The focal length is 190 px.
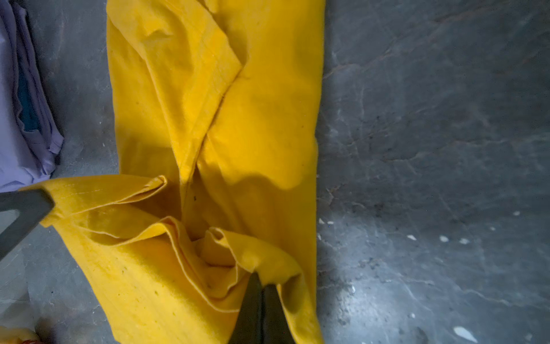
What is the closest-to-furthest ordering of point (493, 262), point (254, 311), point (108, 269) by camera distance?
point (254, 311) < point (493, 262) < point (108, 269)

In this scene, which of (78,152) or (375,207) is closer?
(375,207)

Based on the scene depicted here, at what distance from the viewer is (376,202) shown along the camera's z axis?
0.362ft

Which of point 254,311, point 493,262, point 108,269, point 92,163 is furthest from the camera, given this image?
point 92,163

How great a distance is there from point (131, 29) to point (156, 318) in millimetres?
214

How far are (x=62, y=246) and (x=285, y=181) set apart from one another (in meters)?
0.410

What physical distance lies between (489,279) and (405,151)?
0.223 ft

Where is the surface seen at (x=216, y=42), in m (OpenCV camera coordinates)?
(-0.032, -0.077, 0.123)

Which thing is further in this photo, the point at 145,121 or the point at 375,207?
the point at 145,121

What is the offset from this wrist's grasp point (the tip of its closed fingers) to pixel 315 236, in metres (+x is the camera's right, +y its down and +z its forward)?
(0.030, -0.013, 0.027)

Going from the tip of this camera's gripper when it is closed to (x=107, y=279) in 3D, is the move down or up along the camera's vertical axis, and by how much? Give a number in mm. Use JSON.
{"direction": "down", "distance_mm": 34}

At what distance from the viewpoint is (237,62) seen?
119mm

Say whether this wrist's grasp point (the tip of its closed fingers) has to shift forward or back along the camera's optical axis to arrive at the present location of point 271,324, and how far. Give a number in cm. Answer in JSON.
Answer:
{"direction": "back", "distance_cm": 3.1}

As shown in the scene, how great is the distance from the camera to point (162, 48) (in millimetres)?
138

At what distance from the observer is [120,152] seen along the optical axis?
18.3cm

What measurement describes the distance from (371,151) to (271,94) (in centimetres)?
6.5

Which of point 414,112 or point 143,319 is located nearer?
point 414,112

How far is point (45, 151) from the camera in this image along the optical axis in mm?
259

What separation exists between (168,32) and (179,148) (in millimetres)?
79

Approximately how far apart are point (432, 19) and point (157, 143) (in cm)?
19.2

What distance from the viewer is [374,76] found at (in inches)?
4.13

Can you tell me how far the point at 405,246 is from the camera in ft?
0.349

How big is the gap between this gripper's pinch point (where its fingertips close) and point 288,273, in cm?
1.1

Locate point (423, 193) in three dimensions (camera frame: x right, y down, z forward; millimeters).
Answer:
(82, 11, 101)

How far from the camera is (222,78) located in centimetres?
12.3

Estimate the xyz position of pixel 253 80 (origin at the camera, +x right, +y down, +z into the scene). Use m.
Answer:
(-0.008, -0.052, 0.117)

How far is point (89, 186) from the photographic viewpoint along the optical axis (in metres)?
0.130
